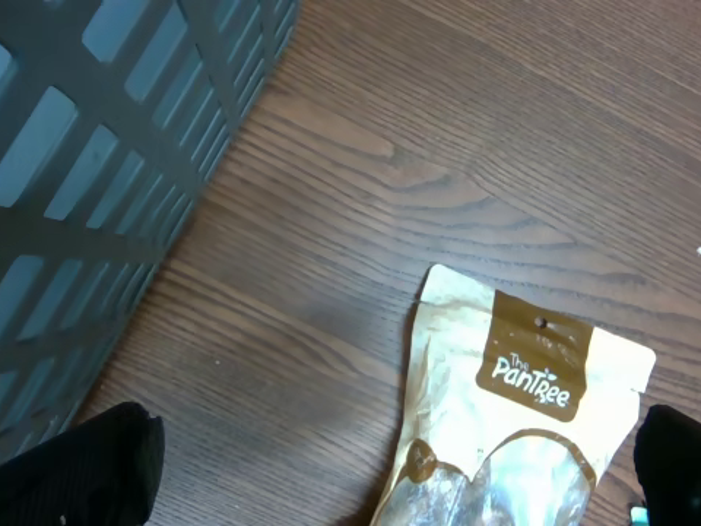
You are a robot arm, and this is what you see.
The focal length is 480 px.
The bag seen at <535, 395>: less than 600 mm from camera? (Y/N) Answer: Y.
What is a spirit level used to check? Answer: Whether a surface is level or plumb
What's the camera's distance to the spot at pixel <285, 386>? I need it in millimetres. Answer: 284 mm.
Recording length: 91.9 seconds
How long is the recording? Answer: The recording is 91.9 seconds long.
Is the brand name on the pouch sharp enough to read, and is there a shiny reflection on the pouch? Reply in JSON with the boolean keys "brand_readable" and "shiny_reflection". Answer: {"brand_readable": true, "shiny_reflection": true}
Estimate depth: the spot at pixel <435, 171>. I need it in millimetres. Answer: 298 mm.
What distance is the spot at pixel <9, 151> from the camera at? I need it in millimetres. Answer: 104 mm.
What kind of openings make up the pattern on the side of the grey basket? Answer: Rows of elongated slots
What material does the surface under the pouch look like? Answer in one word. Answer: Wood
